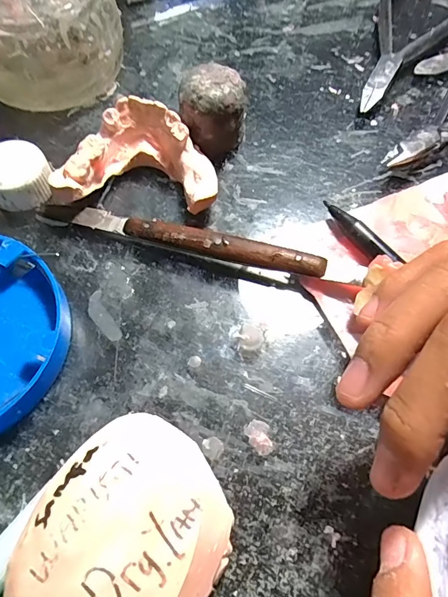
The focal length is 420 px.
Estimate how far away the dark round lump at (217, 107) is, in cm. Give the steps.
Edges: (214, 62), (214, 165)
True size across the line of sight ≈ 4.8 cm
Size in the image = 165 - 62 = 103 px
Distance = focal length · true size / size in the image = 420 · 4.8 / 103 = 19.6 cm
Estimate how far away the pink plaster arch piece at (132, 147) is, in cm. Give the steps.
Edges: (49, 175), (217, 175)
True size across the line of sight ≈ 7.4 cm
Size in the image = 217 - 49 = 168 px
Distance = focal length · true size / size in the image = 420 · 7.4 / 168 = 18.5 cm
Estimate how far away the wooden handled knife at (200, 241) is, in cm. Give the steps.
Edges: (41, 206), (325, 272)
True size across the line of sight ≈ 12.2 cm
Size in the image = √((325 - 41)² + (272 - 206)²) = 292 px
Distance = focal length · true size / size in the image = 420 · 12.2 / 292 = 17.5 cm
